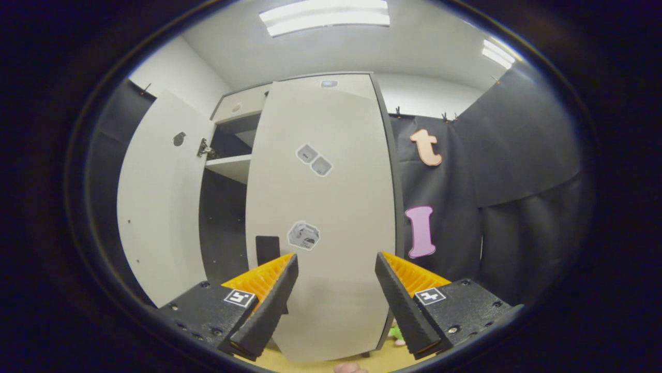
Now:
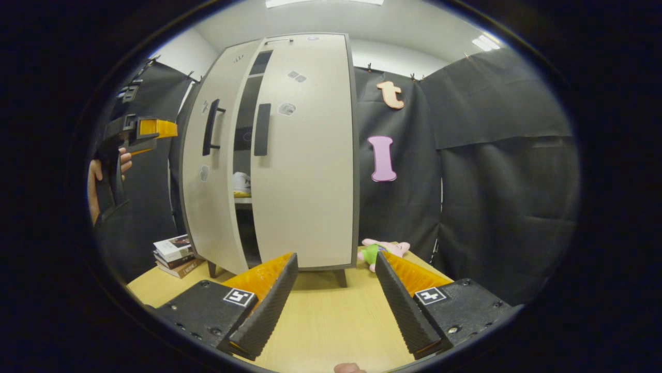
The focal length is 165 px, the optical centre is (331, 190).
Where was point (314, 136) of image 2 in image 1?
[344, 273]
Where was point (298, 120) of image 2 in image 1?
[320, 252]
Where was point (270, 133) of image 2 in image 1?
hidden
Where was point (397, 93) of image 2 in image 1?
[433, 144]
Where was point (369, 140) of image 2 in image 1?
[407, 213]
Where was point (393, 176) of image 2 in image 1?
[432, 249]
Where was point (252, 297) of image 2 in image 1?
on the gripper
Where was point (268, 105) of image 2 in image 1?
[272, 237]
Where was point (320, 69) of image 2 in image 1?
[346, 151]
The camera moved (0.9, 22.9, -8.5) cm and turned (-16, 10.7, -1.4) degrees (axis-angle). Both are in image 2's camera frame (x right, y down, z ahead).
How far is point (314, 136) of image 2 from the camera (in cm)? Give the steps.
Same point in image 1: (344, 273)
Lens distortion: too large to triangulate
Depth by eye ~ 36.9 cm
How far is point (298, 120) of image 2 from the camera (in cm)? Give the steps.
Same point in image 1: (320, 252)
Lens distortion: too large to triangulate
Depth by eye ~ 35.7 cm
